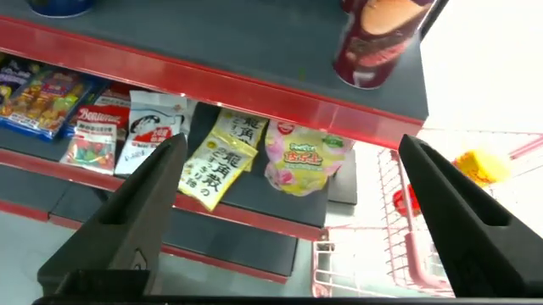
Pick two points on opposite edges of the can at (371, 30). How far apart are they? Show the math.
Physical size: about 6.0 cm
Endpoints: (349, 17), (404, 50)
Size in the image = sqrt((404 - 349)^2 + (50 - 17)^2) = 64 px
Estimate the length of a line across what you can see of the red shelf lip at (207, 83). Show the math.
Physical size: about 3.8 cm
Endpoints: (203, 101), (212, 68)
Size in the image = sqrt((212 - 203)^2 + (101 - 68)^2) = 34 px
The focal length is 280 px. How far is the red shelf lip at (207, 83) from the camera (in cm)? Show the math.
Distance from the camera = focal length * physical size / size in the image = 280 * 3.8 / 34 = 31.3 cm
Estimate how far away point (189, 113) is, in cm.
74.6
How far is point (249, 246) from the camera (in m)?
0.994
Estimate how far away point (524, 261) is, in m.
0.066
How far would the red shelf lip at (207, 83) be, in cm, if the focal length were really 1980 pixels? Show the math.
Distance from the camera = focal length * physical size / size in the image = 1980 * 3.8 / 34 = 221.3 cm
